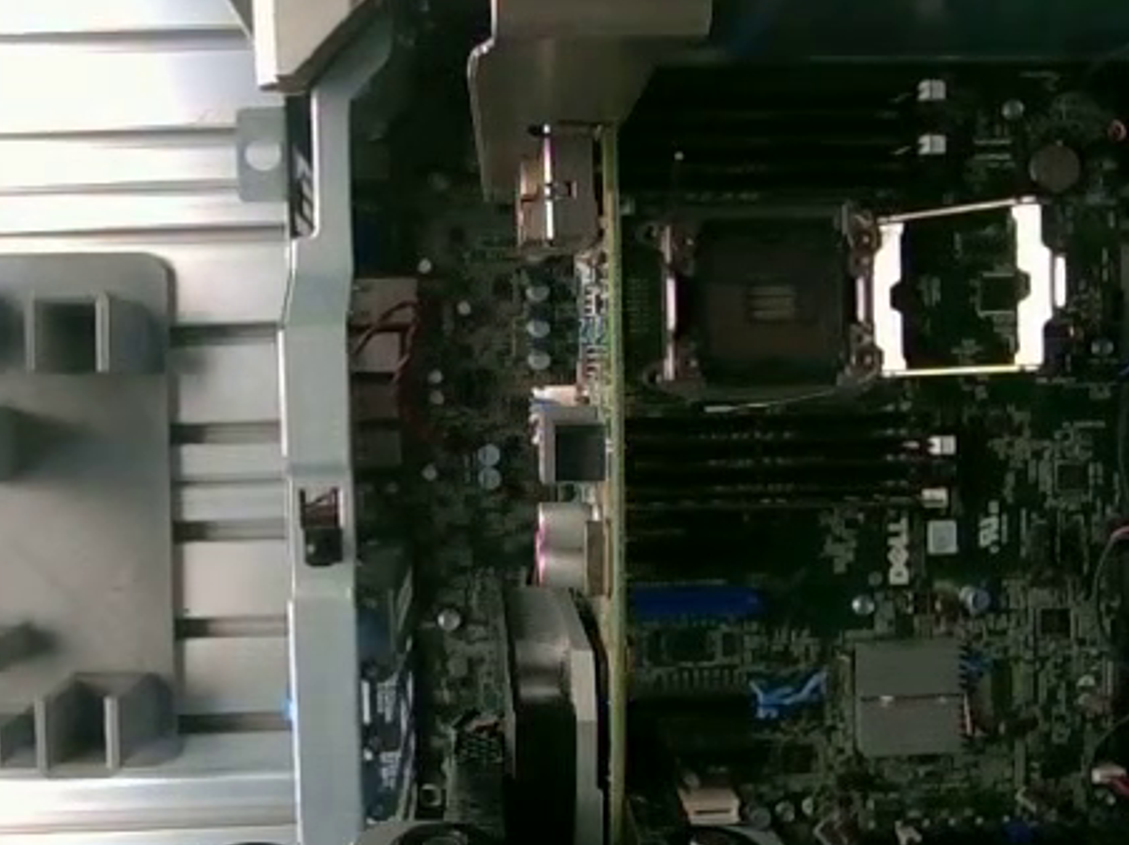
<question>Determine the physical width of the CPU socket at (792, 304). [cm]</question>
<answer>Around 7.1 cm</answer>
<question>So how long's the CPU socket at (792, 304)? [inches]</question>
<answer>Around 5.6 in</answer>
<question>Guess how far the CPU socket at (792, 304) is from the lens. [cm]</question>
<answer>Around 41.0 cm</answer>
